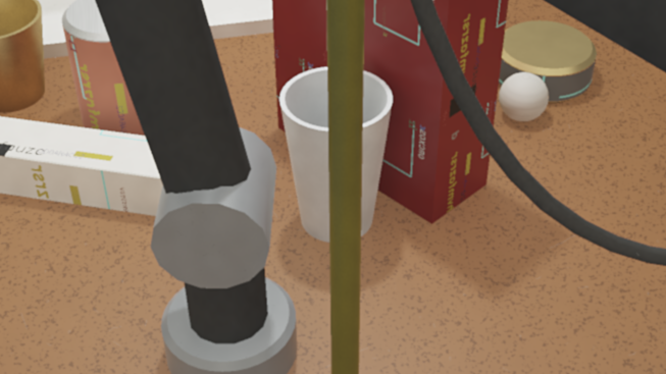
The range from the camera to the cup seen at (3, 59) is 0.785 m.
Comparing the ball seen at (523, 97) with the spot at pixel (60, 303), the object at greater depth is the ball seen at (523, 97).
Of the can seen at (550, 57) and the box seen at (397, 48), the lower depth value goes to the box.
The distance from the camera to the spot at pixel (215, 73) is 0.481 m.
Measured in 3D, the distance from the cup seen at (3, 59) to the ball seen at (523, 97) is 0.413 m.
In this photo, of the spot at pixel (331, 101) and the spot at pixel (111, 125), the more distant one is the spot at pixel (111, 125).
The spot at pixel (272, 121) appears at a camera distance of 0.813 m.
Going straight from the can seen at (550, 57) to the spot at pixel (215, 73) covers 0.418 m.
